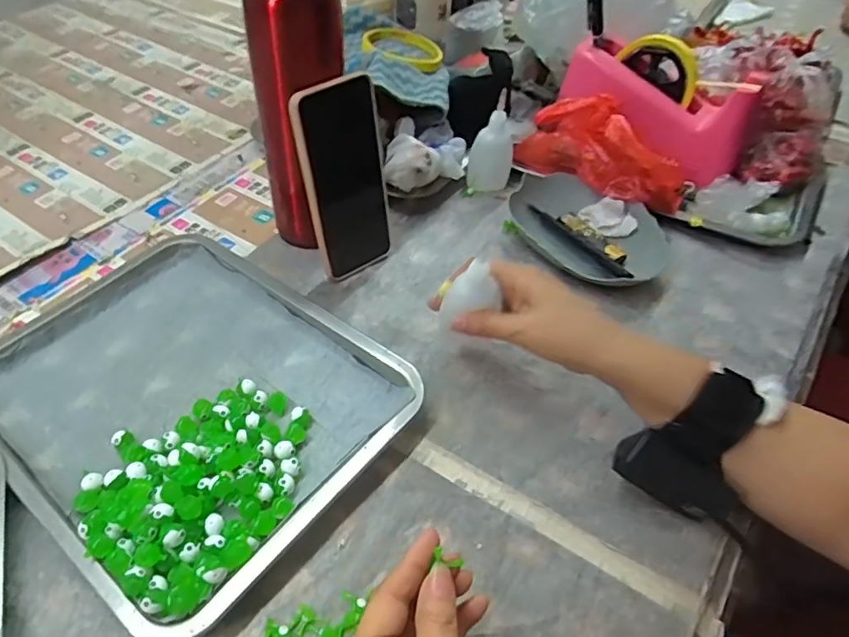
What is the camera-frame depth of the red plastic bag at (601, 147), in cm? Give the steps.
Edge pixels: (519, 142), (685, 195)
True span parallel to the image plane ≈ 17.6 cm
Apparent span = sqrt((685 - 519)^2 + (195 - 142)^2) = 174 px
Focal length ≈ 540 px
Depth = focal length * true span / apparent span = 540 * 17.6 / 174 = 54.6 cm
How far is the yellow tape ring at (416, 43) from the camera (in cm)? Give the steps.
Edge pixels: (363, 33), (443, 60)
True span parallel to the image plane ≈ 9.8 cm
Apparent span = sqrt((443 - 363)^2 + (60 - 33)^2) = 84 px
Depth = focal length * true span / apparent span = 540 * 9.8 / 84 = 63.0 cm
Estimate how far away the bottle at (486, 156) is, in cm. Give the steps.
Edge pixels: (498, 108), (487, 195)
True span parallel to the image plane ≈ 9.4 cm
Apparent span = sqrt((498 - 487)^2 + (195 - 108)^2) = 88 px
Depth = focal length * true span / apparent span = 540 * 9.4 / 88 = 57.7 cm
